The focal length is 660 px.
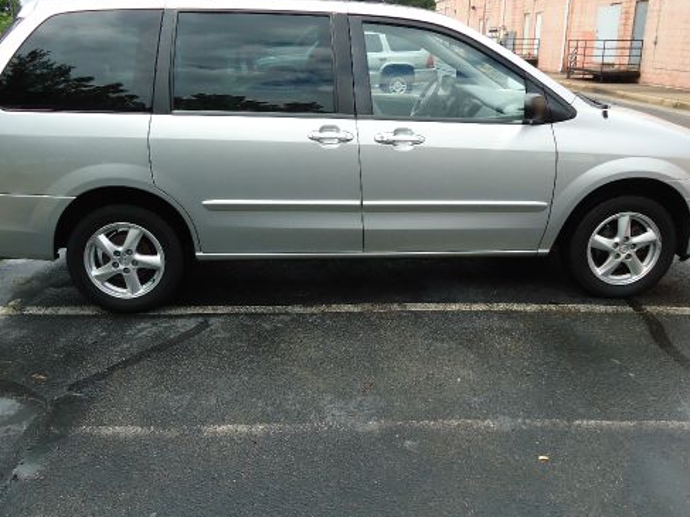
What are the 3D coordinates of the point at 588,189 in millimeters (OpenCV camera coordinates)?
(1531, -439, 4177)

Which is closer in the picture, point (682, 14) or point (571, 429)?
point (571, 429)

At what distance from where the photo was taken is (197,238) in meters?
4.12

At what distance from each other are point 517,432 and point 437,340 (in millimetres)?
979

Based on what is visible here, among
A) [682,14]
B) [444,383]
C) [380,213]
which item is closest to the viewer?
[444,383]

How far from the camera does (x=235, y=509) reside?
2.51 meters

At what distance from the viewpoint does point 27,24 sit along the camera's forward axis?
385 centimetres

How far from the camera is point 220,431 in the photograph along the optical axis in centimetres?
300

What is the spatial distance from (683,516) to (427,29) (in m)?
2.96

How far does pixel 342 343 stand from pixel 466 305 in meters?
1.01

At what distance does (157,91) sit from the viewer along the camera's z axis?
3876 millimetres

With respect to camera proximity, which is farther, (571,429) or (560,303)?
(560,303)

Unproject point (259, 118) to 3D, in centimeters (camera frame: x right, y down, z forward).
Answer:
(-51, -84, 392)

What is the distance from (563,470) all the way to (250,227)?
226 centimetres

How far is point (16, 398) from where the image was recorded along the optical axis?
10.6 ft

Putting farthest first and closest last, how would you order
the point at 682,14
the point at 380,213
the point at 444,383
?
the point at 682,14 > the point at 380,213 > the point at 444,383

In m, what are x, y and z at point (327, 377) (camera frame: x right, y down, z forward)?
(-0.09, 0.62, 3.49)

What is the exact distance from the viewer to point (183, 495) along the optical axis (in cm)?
257

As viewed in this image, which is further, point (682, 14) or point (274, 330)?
point (682, 14)

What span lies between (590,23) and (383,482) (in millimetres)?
30871

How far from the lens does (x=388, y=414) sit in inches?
124

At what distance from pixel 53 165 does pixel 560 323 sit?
3.22 metres

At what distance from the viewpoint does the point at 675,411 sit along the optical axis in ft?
10.5
